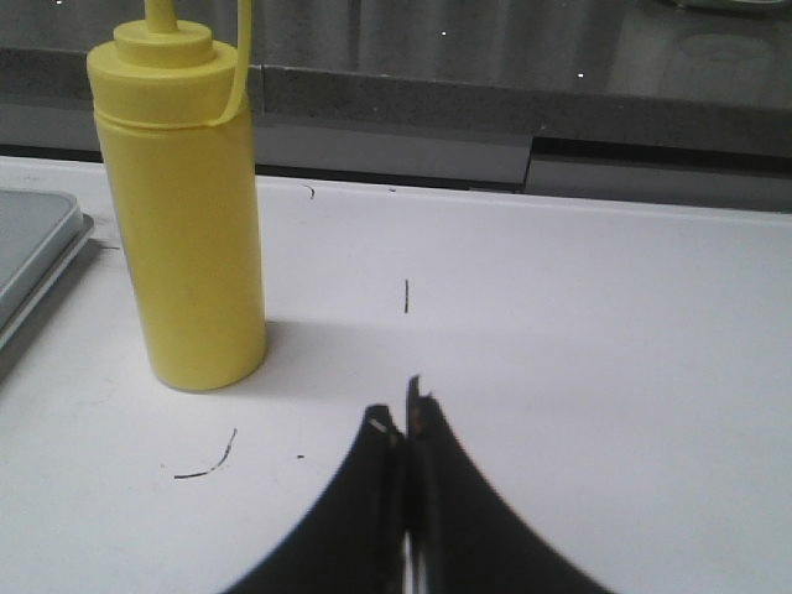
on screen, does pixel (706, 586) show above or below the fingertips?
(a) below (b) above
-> a
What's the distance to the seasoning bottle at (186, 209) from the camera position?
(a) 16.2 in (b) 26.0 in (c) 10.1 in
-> c
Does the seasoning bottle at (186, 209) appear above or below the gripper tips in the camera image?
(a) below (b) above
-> b
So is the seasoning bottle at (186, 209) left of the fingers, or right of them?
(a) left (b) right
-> a
